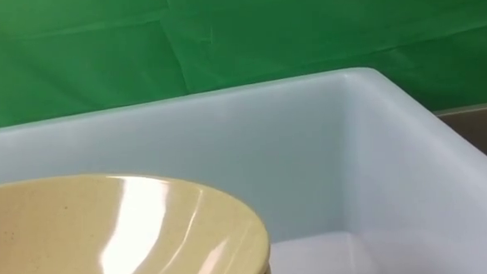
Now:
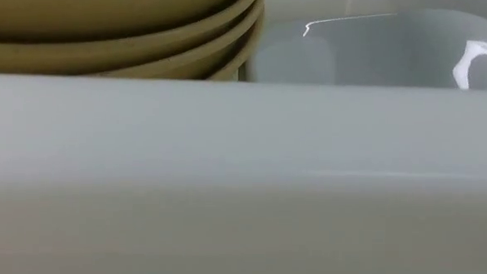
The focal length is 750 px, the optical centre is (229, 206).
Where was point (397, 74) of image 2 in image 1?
out of view
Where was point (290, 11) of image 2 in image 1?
out of view
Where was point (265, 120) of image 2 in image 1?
out of view
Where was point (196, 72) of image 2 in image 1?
out of view
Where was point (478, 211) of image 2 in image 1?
out of view
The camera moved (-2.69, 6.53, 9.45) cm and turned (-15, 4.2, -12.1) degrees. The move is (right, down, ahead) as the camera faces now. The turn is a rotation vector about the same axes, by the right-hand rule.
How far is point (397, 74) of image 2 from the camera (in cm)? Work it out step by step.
Same point in image 1: out of view, so can't triangulate
Depth by eye ≈ 32.9 cm
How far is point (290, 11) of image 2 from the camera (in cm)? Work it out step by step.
Same point in image 1: out of view, so can't triangulate
Depth by eye ≈ 50.5 cm
